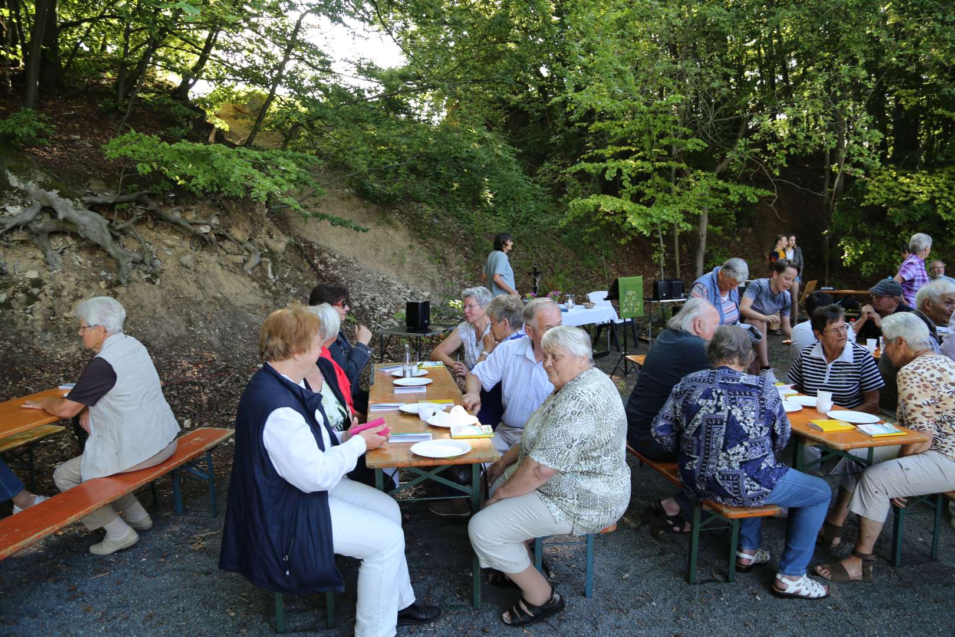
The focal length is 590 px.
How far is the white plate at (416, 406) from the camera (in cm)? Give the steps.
Edge pixels: (399, 410), (453, 404)
True size: about 30.3 cm
Size in pixels = sqrt((453 - 399)^2 + (410 - 404)^2) = 54 px
Distance = focal length * true size / size in pixels = 590 * 30.3 / 54 = 331.1 cm
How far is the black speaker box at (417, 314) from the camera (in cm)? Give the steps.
Edge pixels: (417, 301), (417, 331)
True size: about 30.7 cm
Size in pixels = 331 - 301 = 30 px
Distance = focal length * true size / size in pixels = 590 * 30.7 / 30 = 603.8 cm
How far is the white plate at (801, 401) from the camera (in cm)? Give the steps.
Edge pixels: (786, 398), (816, 403)
True size: about 17.8 cm
Size in pixels = sqrt((816 - 786)^2 + (403 - 398)^2) = 30 px
Distance = focal length * true size / size in pixels = 590 * 17.8 / 30 = 350.1 cm
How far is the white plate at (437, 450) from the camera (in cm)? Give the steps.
Edge pixels: (410, 449), (471, 448)
True size: about 27.5 cm
Size in pixels = sqrt((471 - 410)^2 + (449 - 448)^2) = 61 px
Distance = focal length * true size / size in pixels = 590 * 27.5 / 61 = 266.0 cm
